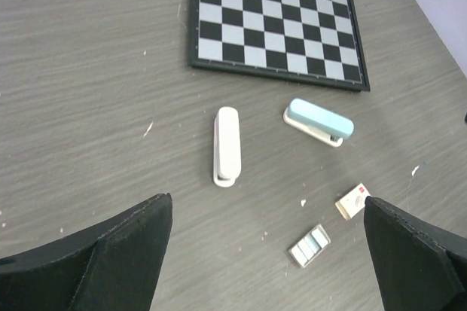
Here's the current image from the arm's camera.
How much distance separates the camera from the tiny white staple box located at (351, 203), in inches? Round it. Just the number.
19
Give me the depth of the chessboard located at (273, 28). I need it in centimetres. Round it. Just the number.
55
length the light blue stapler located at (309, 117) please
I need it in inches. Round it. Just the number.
4
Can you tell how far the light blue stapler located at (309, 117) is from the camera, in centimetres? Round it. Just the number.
49
